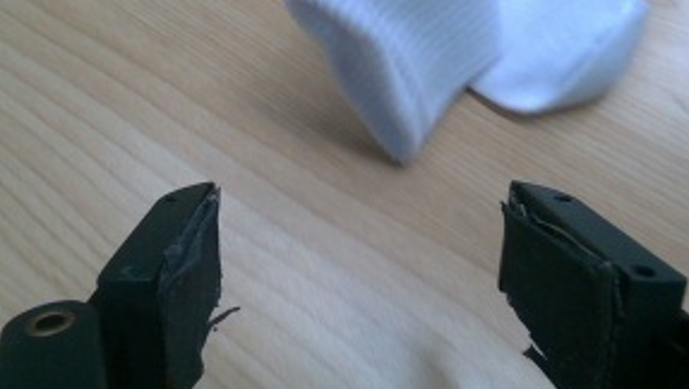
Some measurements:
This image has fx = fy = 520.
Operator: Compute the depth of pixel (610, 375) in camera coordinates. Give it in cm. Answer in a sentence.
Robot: It's about 7.4 cm away.
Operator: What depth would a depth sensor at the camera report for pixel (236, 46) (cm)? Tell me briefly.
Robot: 20.0 cm from the camera.
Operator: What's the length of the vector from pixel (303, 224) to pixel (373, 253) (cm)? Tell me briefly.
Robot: About 2.3 cm apart.
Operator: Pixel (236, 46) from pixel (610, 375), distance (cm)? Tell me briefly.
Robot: Best guess: 17.0 cm.
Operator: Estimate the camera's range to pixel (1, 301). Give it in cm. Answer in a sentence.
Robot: It's about 14.7 cm away.
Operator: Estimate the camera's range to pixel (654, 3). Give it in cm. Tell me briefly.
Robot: Roughly 21.6 cm.
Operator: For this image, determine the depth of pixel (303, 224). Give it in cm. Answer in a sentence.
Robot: That's 16.1 cm.
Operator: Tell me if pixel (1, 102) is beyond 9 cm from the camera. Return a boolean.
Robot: True
